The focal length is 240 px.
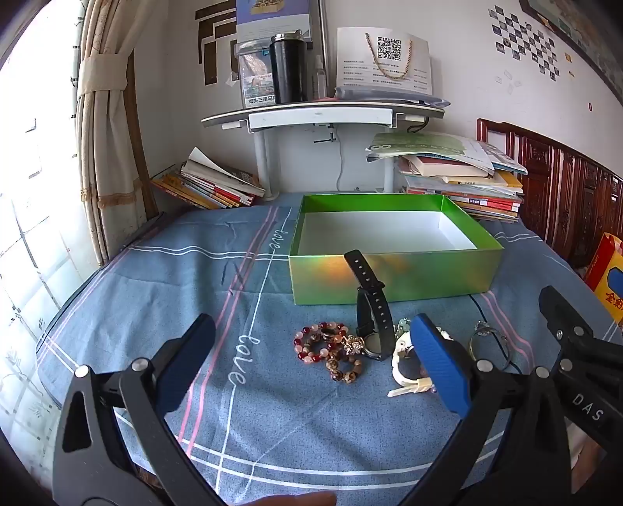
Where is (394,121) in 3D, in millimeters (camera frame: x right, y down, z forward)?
(146, -220, 361)

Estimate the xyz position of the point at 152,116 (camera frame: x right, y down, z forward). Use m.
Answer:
(-0.465, -0.381, 0.507)

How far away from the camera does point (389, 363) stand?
21.1 cm

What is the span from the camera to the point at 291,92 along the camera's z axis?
393 mm

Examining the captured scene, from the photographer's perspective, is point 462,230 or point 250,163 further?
point 250,163

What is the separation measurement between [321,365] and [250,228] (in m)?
0.345

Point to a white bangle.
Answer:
(405, 366)

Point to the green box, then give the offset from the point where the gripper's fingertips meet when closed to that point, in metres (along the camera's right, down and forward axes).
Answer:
(393, 273), offset (0.094, -0.005, 0.129)

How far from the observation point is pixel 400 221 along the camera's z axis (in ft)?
1.438

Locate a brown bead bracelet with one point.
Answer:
[345, 368]

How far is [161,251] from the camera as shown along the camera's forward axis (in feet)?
1.426

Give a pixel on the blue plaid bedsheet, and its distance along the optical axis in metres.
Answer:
(175, 280), 0.349 metres

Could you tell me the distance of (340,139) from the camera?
637 mm

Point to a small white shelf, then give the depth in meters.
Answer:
(319, 115), 0.356 meters

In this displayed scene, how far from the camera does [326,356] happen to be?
0.712 feet

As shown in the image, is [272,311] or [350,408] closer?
[350,408]

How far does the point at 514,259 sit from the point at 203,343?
0.482 metres

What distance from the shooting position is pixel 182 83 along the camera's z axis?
546 millimetres

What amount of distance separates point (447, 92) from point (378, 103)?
1.375 ft

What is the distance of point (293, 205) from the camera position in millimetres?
620

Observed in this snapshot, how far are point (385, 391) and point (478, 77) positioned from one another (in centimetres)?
87.9

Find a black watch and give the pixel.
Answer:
[372,311]

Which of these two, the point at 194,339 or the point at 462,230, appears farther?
the point at 462,230
